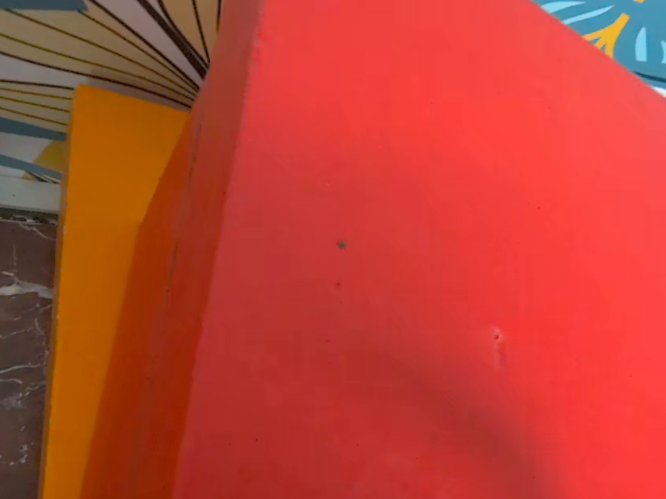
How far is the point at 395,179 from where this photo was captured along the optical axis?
111 millimetres

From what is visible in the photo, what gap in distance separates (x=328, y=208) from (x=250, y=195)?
15mm

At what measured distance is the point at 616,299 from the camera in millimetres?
136

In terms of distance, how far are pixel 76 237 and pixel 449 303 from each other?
0.659 ft

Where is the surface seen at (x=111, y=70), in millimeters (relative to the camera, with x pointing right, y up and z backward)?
(-119, 90, -309)

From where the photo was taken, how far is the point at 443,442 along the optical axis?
0.319ft

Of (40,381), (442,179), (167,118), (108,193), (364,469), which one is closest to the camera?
(364,469)

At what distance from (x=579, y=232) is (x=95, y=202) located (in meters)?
0.216

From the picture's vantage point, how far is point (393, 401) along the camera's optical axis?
0.312ft

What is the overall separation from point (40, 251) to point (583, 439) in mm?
343

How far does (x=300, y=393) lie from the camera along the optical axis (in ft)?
0.288

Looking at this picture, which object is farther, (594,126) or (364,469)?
(594,126)

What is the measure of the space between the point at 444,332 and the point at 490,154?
4.6 centimetres

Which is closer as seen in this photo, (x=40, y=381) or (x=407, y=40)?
(x=407, y=40)

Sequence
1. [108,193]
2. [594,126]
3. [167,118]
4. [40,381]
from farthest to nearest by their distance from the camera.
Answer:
[40,381]
[167,118]
[108,193]
[594,126]

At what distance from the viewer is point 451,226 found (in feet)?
0.377

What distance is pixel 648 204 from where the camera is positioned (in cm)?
15.6

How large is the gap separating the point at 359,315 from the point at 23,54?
0.901ft

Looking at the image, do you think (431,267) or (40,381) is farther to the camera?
(40,381)

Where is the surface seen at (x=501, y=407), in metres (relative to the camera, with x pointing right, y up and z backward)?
(0.035, -0.031, -0.106)

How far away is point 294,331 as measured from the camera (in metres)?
0.090

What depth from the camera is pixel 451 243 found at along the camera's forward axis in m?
0.113

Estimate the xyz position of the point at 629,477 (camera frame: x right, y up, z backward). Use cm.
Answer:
(7.1, -5.1, -11.9)
